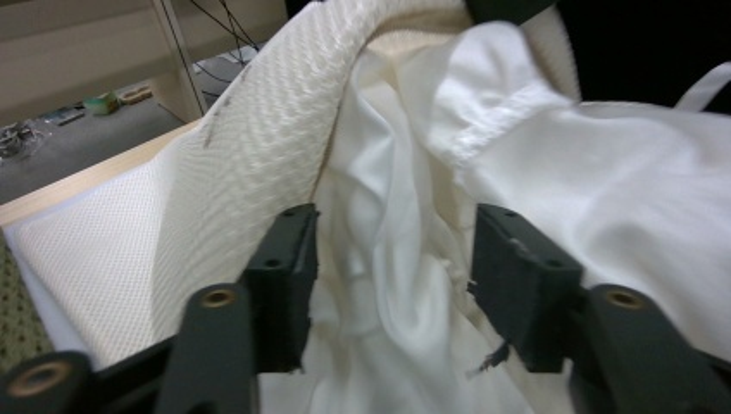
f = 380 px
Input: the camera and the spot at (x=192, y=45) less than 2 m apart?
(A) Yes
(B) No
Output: A
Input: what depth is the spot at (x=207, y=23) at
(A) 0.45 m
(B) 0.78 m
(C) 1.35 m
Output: C
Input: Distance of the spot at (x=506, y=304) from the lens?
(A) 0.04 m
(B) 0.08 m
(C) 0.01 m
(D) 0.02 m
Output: B
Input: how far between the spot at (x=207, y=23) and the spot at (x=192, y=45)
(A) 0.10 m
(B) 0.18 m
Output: A
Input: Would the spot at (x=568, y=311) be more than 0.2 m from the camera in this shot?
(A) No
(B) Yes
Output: A
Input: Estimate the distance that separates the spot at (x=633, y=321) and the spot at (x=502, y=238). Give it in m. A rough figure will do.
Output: 0.03 m
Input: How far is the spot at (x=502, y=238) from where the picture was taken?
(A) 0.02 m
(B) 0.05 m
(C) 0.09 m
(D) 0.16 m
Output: C
